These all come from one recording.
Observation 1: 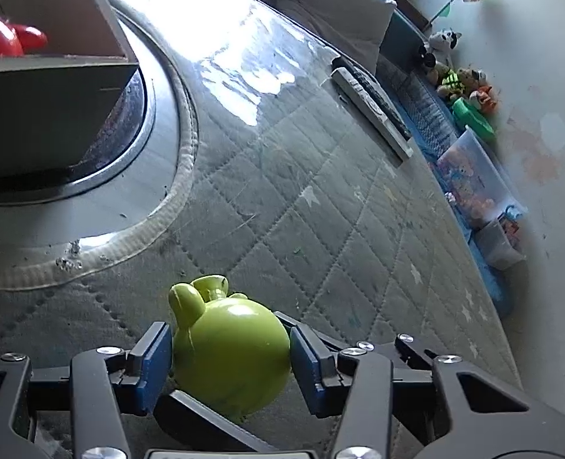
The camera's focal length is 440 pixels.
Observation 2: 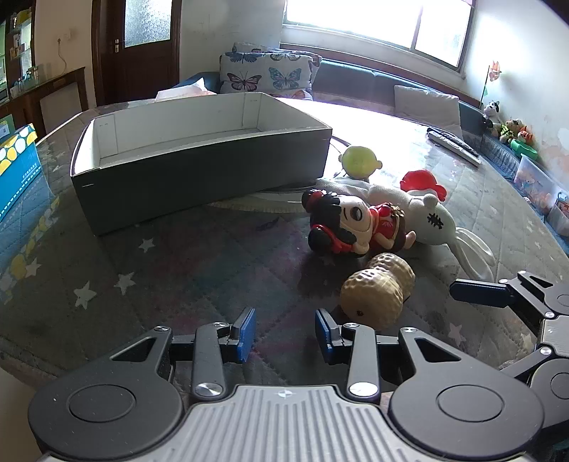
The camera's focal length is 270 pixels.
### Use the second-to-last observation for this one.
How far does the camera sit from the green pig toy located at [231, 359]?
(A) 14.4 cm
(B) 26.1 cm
(A) 14.4 cm

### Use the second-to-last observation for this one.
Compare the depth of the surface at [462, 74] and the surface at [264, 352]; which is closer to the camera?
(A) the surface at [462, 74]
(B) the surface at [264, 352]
(B) the surface at [264, 352]

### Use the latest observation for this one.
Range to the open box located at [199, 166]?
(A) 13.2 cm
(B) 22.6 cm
(B) 22.6 cm

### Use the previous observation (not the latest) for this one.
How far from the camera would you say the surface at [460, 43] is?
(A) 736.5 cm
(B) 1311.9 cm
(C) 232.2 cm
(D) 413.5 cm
(C) 232.2 cm

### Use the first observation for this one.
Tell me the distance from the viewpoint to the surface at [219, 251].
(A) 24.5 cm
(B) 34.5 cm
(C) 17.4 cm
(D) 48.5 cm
(A) 24.5 cm

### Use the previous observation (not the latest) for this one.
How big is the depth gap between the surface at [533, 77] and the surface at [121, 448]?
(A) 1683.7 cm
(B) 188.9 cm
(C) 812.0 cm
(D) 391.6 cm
(B) 188.9 cm

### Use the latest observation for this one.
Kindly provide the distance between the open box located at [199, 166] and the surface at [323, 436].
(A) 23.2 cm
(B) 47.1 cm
(A) 23.2 cm

